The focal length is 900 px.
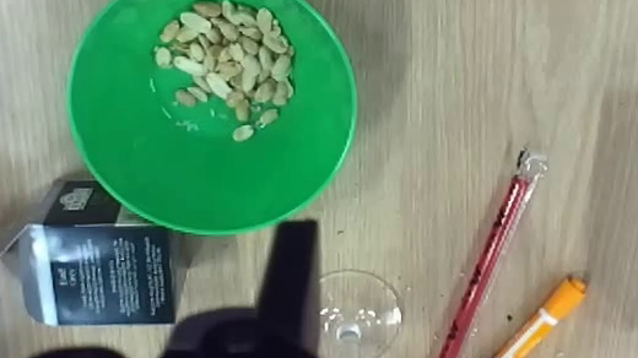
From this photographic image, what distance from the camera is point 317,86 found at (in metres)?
0.554

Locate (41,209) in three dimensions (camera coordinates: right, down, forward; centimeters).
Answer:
(-16.5, 1.7, 55.8)

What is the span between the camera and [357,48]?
1.871ft

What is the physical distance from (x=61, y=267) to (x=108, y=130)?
8.6 cm

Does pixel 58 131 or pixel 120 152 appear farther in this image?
pixel 58 131

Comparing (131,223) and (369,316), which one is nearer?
(131,223)

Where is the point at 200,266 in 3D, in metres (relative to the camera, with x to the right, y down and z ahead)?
(-0.080, 0.060, 0.632)

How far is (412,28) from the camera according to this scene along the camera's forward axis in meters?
0.567

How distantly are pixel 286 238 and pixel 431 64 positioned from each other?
0.443 metres

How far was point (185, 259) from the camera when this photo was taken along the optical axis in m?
0.623

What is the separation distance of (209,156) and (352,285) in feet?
0.481

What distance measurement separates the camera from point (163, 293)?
0.554 meters

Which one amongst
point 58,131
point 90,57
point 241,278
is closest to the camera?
point 90,57

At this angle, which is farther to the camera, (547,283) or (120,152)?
(547,283)

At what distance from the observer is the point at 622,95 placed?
59.1 centimetres

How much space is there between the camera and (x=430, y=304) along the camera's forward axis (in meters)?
0.653

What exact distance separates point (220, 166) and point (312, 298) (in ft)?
1.442

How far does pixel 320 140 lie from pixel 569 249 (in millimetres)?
214

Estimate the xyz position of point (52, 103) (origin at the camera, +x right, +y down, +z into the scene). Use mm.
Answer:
(-162, -47, 569)

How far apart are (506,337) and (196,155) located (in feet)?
0.894

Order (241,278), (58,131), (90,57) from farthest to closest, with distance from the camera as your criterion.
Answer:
(241,278) → (58,131) → (90,57)

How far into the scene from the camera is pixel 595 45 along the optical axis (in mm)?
575

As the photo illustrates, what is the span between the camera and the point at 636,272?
64.8 cm
